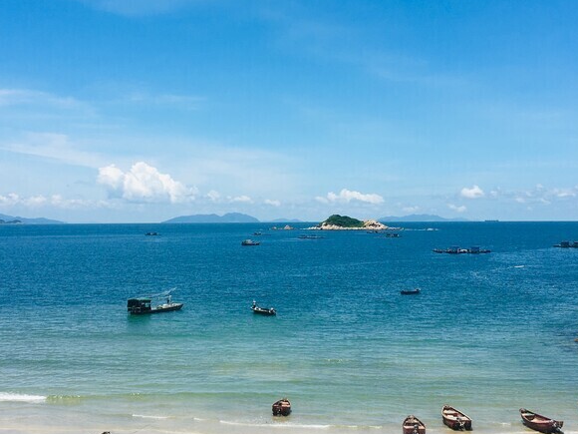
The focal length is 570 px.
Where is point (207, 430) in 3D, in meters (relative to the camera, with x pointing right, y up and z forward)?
(-4.90, -12.59, 35.66)

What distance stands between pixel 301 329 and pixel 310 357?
12.4 metres

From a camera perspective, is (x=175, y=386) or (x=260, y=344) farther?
(x=260, y=344)

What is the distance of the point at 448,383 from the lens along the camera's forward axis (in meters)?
45.2

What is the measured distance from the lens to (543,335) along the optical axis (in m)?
63.2

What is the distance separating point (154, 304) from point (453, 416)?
175 feet

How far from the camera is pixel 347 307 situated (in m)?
80.4

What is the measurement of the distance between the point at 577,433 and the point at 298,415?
16.4 meters

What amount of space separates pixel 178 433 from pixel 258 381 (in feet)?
36.7

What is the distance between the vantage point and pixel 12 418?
37302 mm

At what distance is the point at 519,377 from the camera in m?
47.2

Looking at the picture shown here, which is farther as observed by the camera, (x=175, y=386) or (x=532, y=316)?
(x=532, y=316)

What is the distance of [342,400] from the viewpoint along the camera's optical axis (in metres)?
41.2

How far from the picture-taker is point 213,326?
67.8 meters

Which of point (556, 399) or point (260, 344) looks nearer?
point (556, 399)

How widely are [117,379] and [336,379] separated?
1715cm

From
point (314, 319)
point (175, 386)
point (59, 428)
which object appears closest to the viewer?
point (59, 428)

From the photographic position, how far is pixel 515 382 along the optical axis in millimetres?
45765

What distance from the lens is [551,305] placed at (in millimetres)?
82704

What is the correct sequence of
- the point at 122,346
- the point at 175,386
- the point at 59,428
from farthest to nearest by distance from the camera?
the point at 122,346 > the point at 175,386 > the point at 59,428

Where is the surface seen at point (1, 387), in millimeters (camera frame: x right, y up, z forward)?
(-21526, -12619, 43814)

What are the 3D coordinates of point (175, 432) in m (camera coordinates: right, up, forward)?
(-6.74, -12.60, 35.32)

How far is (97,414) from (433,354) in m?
30.3
